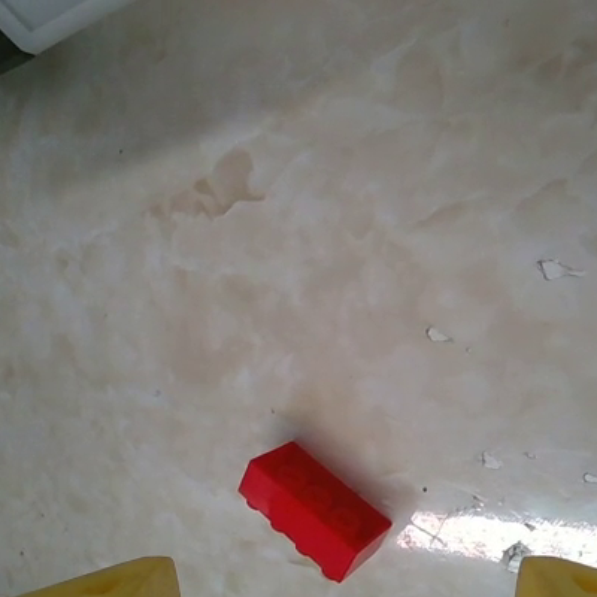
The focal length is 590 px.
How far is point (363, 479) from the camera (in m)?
0.27
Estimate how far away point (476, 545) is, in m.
0.24
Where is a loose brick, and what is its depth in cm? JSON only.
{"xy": [315, 512], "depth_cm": 25.2}
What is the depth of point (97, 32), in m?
0.32
